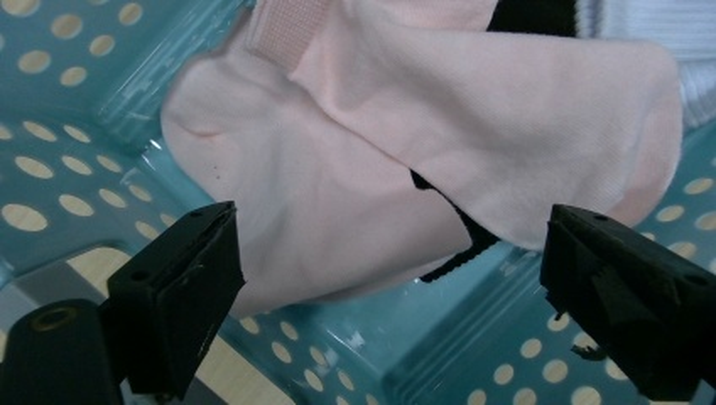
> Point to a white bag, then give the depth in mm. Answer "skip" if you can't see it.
skip
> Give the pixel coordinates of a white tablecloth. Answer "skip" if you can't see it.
skip
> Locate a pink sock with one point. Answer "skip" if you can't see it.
<355, 169>
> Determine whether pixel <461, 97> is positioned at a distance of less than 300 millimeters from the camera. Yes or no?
Yes.
